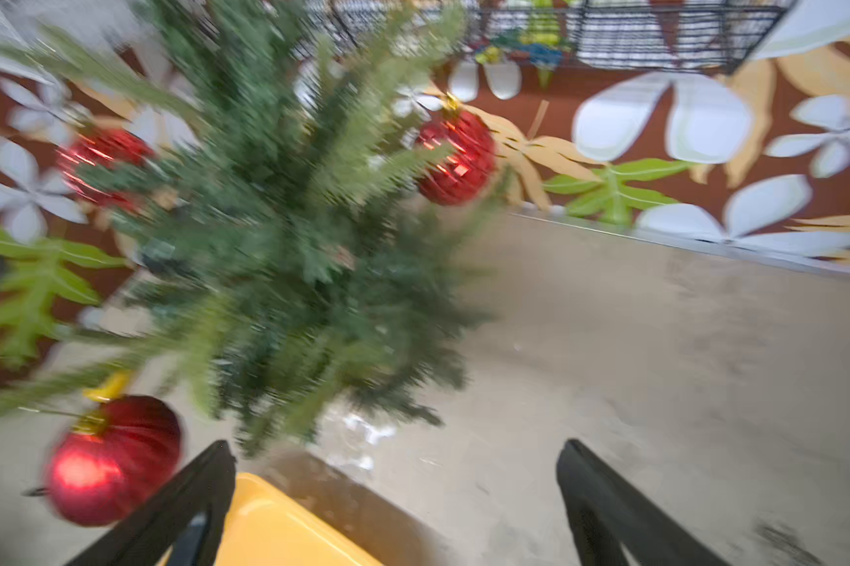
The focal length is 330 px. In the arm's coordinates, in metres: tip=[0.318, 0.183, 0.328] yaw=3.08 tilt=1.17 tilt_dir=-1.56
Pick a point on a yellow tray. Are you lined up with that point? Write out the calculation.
Yellow tray: at (272, 528)
Where the gripper would land if it went straight down: (447, 538)
Offset right in the image ~ -0.187 m
Offset up in the image ~ 0.008 m
Image right, in the arm's axes = (cos(yaw), sin(yaw)) = (cos(3.08), sin(3.08)) = (-0.998, 0.062)
Image up, in the arm's axes = (-sin(yaw), cos(yaw)) = (-0.062, -0.998)
Move = offset right * image right + offset up * image up = -0.187 * (-0.998, 0.062) + 0.008 * (-0.062, -0.998) = (0.186, -0.020) m
Goal = tip + move = (0.318, 0.183) + (0.186, -0.020) = (0.504, 0.163) m
Distance to move = sqrt(0.186**2 + (-0.020)**2) = 0.187 m
Lined up (within 0.02 m)? 0.187 >= 0.02, so no
